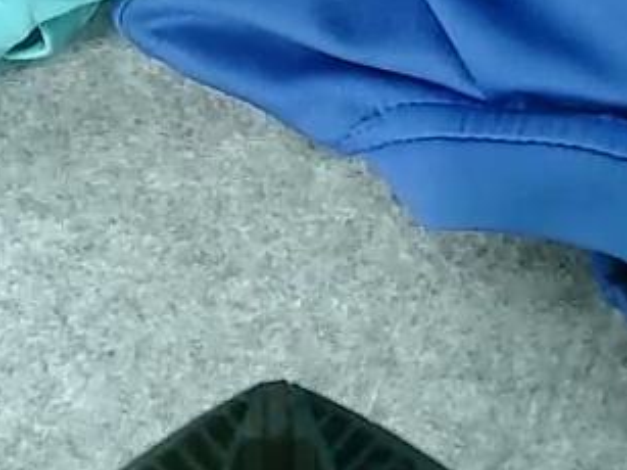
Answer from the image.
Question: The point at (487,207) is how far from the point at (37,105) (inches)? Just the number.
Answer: 4

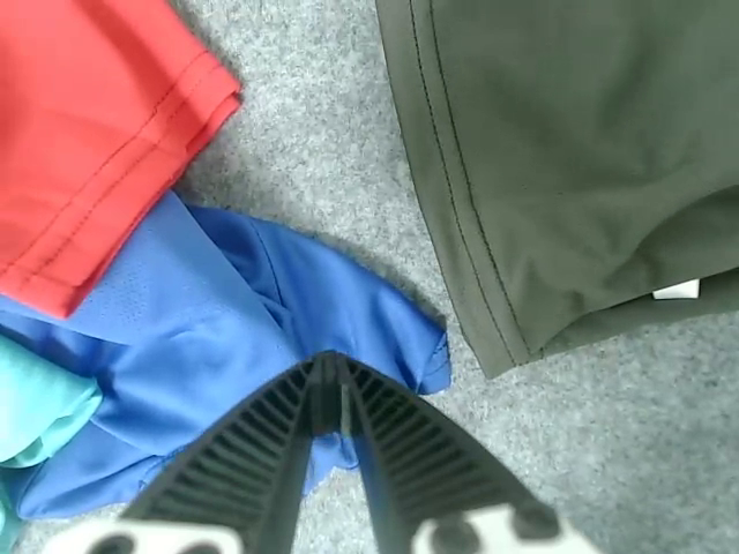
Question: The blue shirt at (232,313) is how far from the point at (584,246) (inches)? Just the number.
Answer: 5

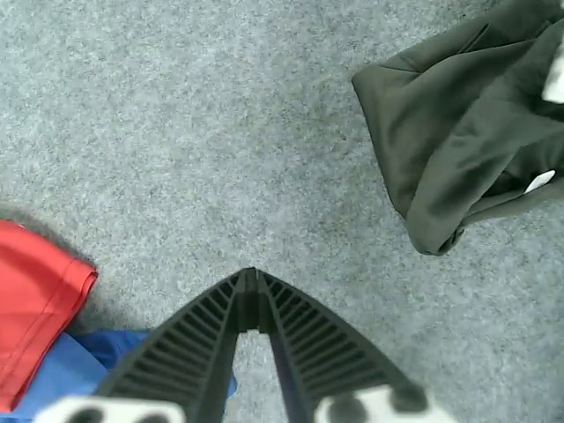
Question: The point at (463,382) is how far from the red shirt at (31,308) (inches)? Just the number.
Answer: 12

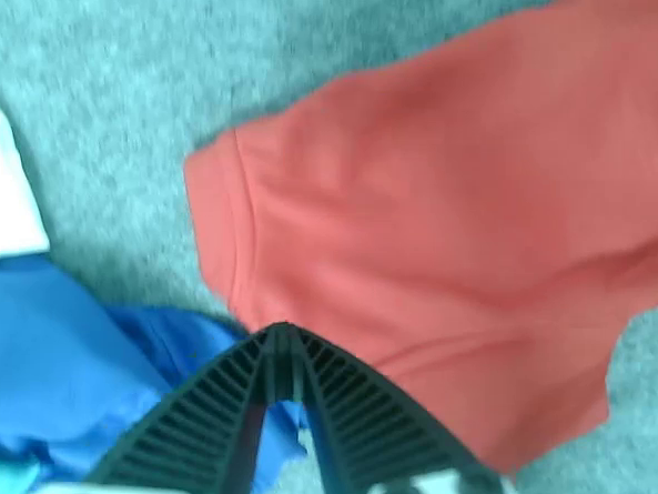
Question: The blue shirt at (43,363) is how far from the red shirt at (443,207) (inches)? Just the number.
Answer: 7

